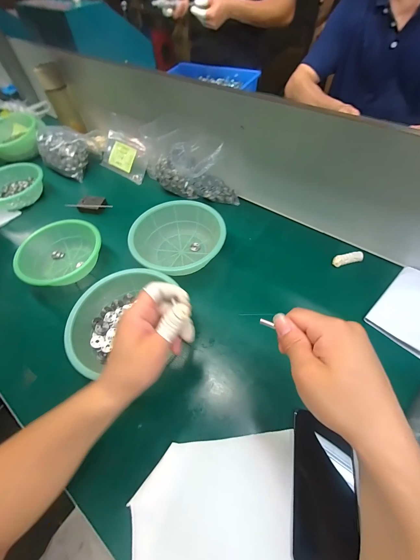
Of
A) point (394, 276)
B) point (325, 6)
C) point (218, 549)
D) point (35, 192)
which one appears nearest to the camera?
point (218, 549)

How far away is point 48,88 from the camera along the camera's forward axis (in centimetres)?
72.8

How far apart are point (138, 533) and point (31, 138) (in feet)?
3.218

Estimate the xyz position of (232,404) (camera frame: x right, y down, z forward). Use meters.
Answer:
(0.033, 0.183, 0.360)

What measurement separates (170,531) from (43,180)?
79.8cm

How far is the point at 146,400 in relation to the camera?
1.218 ft

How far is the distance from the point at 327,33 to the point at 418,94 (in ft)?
1.192

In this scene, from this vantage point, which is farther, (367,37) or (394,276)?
(367,37)

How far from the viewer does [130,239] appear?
0.482 m

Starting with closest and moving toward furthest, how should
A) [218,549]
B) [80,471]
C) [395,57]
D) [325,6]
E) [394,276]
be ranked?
1. [218,549]
2. [80,471]
3. [394,276]
4. [395,57]
5. [325,6]

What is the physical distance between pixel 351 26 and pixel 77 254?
109.7 centimetres

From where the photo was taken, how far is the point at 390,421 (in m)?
0.175

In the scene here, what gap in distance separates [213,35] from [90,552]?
1.446 metres

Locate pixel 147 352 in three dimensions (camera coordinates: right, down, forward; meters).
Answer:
(-0.065, 0.075, 0.254)

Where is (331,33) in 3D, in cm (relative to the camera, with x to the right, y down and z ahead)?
(40.9, -83.0, 82.6)

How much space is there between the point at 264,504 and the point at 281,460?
5.1cm

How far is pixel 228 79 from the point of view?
101.1 centimetres

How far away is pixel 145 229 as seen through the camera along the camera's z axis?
53.2 cm

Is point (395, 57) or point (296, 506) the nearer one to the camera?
point (296, 506)

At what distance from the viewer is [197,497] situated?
29.9 centimetres

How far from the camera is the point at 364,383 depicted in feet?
0.602

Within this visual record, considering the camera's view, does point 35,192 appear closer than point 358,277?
No

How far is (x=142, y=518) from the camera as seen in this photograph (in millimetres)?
291
